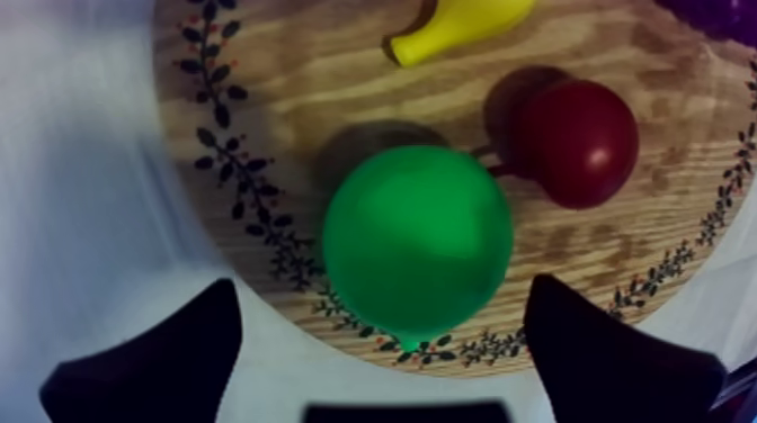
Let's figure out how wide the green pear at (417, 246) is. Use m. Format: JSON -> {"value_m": 0.070}
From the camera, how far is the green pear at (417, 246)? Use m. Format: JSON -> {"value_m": 0.142}
